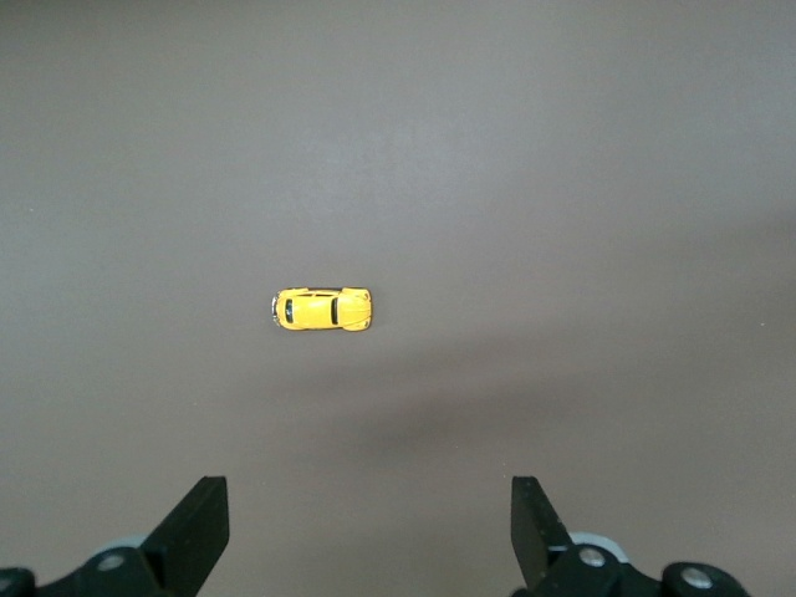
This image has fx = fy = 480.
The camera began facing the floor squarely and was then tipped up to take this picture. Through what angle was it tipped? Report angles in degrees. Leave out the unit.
7

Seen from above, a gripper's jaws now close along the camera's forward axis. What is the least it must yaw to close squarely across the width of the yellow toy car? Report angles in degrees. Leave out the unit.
0

